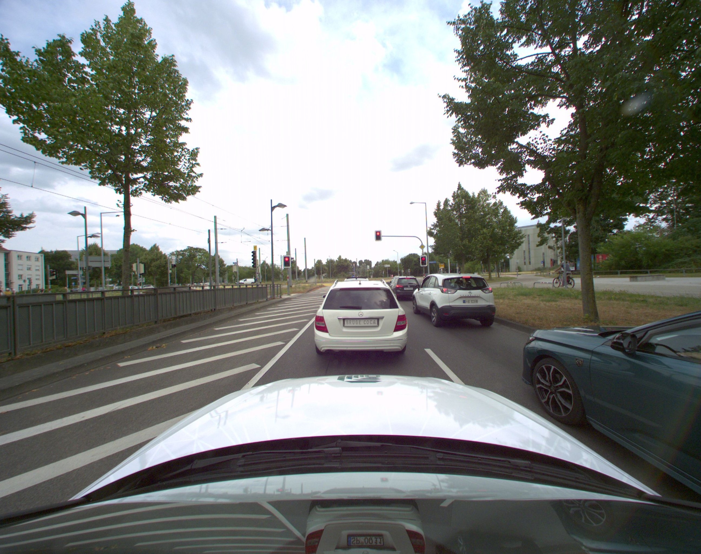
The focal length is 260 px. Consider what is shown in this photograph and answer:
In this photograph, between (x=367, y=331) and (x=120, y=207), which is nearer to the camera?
(x=367, y=331)

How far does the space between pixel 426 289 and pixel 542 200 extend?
14.1ft

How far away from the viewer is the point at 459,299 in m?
7.35

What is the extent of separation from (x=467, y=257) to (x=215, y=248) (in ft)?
99.5

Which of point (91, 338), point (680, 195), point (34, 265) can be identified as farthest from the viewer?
point (34, 265)

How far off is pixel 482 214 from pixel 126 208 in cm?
3284

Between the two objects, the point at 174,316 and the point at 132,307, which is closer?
the point at 132,307

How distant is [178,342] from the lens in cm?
631

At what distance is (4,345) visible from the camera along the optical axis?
3943 mm

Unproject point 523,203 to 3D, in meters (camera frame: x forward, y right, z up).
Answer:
(8.39, 5.39, 2.26)

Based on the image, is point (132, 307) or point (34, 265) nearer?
point (132, 307)

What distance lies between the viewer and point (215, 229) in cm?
3002

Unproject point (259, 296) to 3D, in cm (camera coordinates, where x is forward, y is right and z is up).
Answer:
(1431, -522, -113)

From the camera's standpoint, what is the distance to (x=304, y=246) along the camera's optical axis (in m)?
50.6

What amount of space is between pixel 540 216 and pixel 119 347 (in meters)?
11.9

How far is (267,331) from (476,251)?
2741 centimetres

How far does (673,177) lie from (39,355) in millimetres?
12366

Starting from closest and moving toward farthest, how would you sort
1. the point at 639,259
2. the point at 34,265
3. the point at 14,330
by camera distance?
1. the point at 14,330
2. the point at 639,259
3. the point at 34,265

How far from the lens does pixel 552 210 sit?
8433 millimetres

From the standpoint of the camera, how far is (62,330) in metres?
4.70

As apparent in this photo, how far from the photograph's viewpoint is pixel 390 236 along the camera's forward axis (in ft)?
79.9

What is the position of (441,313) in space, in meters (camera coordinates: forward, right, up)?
(7.43, 2.43, -1.05)

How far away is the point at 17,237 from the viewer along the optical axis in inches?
871
